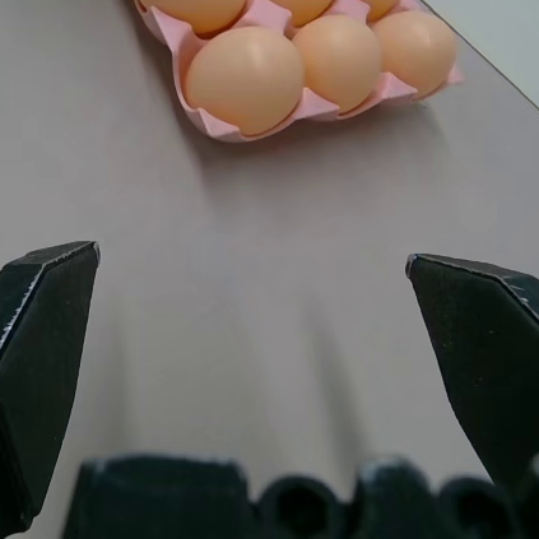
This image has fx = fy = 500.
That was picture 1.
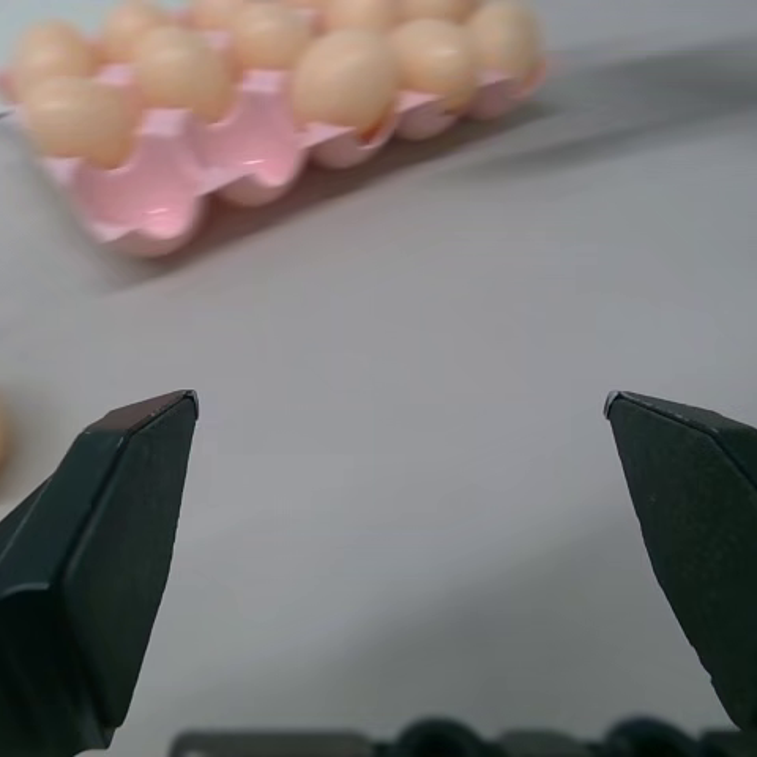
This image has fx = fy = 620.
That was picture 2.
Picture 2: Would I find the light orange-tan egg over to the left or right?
Left

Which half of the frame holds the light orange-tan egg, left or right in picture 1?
Right

